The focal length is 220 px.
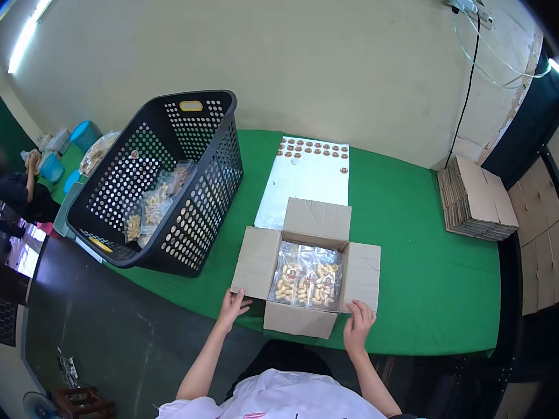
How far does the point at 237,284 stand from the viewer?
551 millimetres

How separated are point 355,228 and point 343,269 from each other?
190 mm

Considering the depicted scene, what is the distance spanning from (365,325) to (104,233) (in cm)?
82.6

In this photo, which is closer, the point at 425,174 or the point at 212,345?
the point at 212,345

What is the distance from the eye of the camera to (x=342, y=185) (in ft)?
2.63

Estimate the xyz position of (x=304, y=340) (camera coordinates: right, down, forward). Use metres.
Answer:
(0.078, 0.377, 0.535)

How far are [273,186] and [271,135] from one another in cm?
27.3

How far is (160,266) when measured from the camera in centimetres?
41.3

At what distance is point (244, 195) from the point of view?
2.613ft

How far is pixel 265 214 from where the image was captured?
755mm

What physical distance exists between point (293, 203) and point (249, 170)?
31.3 cm

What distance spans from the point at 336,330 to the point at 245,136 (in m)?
0.86

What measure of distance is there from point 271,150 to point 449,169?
856 millimetres

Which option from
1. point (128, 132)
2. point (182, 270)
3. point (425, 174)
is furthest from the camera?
point (425, 174)

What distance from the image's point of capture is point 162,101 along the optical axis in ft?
2.07

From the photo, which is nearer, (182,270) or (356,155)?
(182,270)

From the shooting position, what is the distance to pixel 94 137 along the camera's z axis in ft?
3.83

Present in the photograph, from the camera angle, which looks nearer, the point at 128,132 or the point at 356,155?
the point at 128,132

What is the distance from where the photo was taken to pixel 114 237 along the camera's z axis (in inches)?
22.83

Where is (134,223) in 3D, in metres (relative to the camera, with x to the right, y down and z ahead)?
(-0.552, 0.050, 0.680)

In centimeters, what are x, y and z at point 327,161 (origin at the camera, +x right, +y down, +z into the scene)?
(19.9, -20.0, 86.2)

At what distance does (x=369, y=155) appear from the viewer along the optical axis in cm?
88.8

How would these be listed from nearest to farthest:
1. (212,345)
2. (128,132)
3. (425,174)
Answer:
(212,345), (128,132), (425,174)
